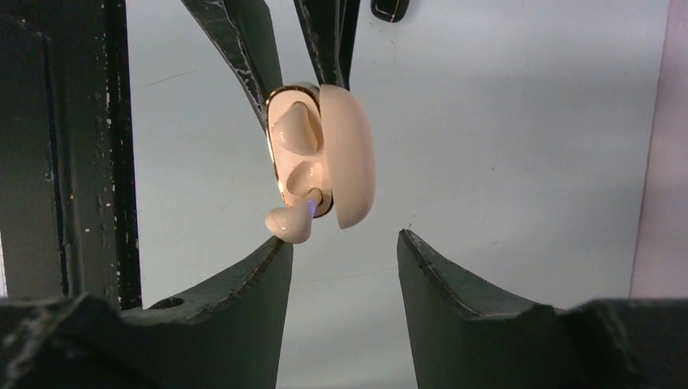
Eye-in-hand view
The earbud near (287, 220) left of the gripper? Yes
